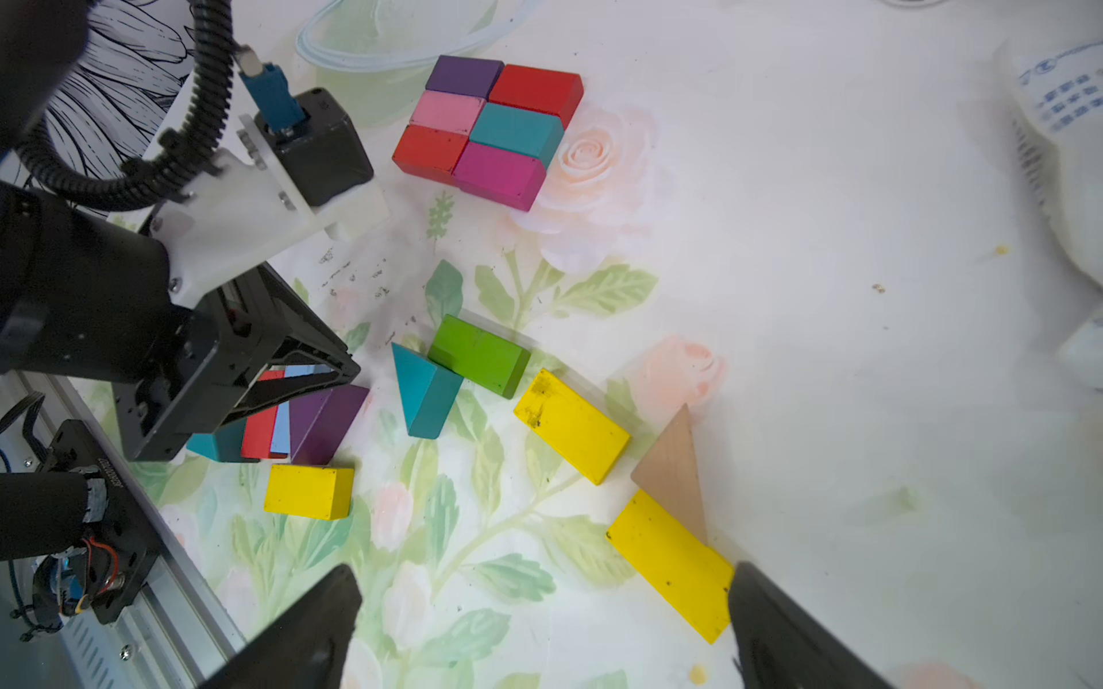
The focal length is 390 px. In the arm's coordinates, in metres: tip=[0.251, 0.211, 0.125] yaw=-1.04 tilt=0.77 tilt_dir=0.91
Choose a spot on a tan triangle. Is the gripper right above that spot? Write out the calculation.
Tan triangle: at (664, 475)
Going straight down, the gripper lands at: (614, 522)
Offset right in the image ~ 0.025 m
Offset up in the image ~ 0.021 m
Image right, in the arm's axes = (cos(yaw), sin(yaw)) = (cos(-1.04), sin(-1.04)) = (0.506, -0.862)
Image up, in the arm's axes = (-sin(yaw), cos(yaw)) = (0.862, 0.506)
Move = offset right * image right + offset up * image up = 0.025 * (0.506, -0.862) + 0.021 * (0.862, 0.506) = (0.031, -0.011) m
New position = tip + move = (0.251, 0.211) + (0.031, -0.011) = (0.282, 0.200) m
Length of the move = sqrt(0.031**2 + (-0.011)**2) = 0.033 m
Lined up (within 0.02 m)? 0.033 >= 0.02, so no
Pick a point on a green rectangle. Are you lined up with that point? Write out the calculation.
Green rectangle: at (469, 350)
Going straight down, the gripper lands at: (614, 522)
Offset right in the image ~ -0.085 m
Offset up in the image ~ 0.087 m
Image right, in the arm's axes = (cos(yaw), sin(yaw)) = (cos(-1.04), sin(-1.04)) = (0.506, -0.862)
Image up, in the arm's axes = (-sin(yaw), cos(yaw)) = (0.862, 0.506)
Move = offset right * image right + offset up * image up = -0.085 * (0.506, -0.862) + 0.087 * (0.862, 0.506) = (0.032, 0.117) m
New position = tip + move = (0.251, 0.211) + (0.032, 0.117) = (0.283, 0.328) m
Length of the move = sqrt(0.032**2 + 0.117**2) = 0.121 m
Lined up (within 0.02 m)? 0.121 >= 0.02, so no
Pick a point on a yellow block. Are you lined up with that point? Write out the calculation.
Yellow block: at (553, 410)
Going straight down, the gripper lands at: (614, 522)
Offset right in the image ~ -0.032 m
Offset up in the image ~ 0.051 m
Image right, in the arm's axes = (cos(yaw), sin(yaw)) = (cos(-1.04), sin(-1.04)) = (0.506, -0.862)
Image up, in the arm's axes = (-sin(yaw), cos(yaw)) = (0.862, 0.506)
Move = offset right * image right + offset up * image up = -0.032 * (0.506, -0.862) + 0.051 * (0.862, 0.506) = (0.028, 0.053) m
New position = tip + move = (0.251, 0.211) + (0.028, 0.053) = (0.279, 0.264) m
Length of the move = sqrt(0.028**2 + 0.053**2) = 0.060 m
Lined up (within 0.02 m)? 0.060 >= 0.02, so no
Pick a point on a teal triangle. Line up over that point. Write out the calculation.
Teal triangle: at (415, 369)
Going straight down, the gripper lands at: (614, 522)
Offset right in the image ~ -0.111 m
Offset up in the image ~ 0.074 m
Image right, in the arm's axes = (cos(yaw), sin(yaw)) = (cos(-1.04), sin(-1.04)) = (0.506, -0.862)
Image up, in the arm's axes = (-sin(yaw), cos(yaw)) = (0.862, 0.506)
Move = offset right * image right + offset up * image up = -0.111 * (0.506, -0.862) + 0.074 * (0.862, 0.506) = (0.008, 0.133) m
New position = tip + move = (0.251, 0.211) + (0.008, 0.133) = (0.259, 0.344) m
Length of the move = sqrt(0.008**2 + 0.133**2) = 0.133 m
Lined up before moving (within 0.02 m)? 0.133 >= 0.02, so no
